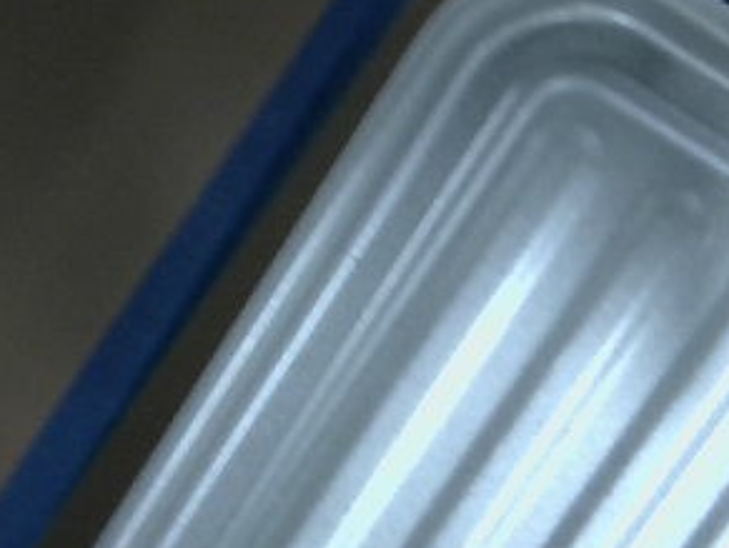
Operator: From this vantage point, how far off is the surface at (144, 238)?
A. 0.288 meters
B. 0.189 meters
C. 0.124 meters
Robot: B
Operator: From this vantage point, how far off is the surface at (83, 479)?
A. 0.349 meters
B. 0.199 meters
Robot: B
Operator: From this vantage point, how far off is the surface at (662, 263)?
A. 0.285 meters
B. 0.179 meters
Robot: B
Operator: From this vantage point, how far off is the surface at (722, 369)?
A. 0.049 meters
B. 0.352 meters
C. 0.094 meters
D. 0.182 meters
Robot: D
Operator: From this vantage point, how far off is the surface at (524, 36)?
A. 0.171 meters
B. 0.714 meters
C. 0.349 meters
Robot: A
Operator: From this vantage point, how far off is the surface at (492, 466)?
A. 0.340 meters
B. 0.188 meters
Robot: B
